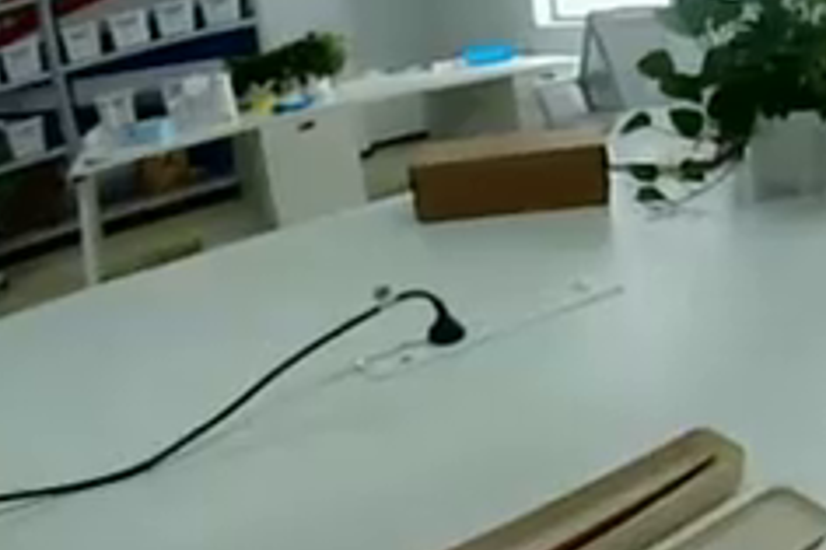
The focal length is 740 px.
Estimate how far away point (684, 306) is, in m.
0.741
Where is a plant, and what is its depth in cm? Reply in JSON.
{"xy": [789, 47], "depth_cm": 94.8}
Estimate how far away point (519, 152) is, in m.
1.084
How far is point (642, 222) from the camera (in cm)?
100.8
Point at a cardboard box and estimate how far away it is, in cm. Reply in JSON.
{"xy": [526, 169], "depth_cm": 109.2}
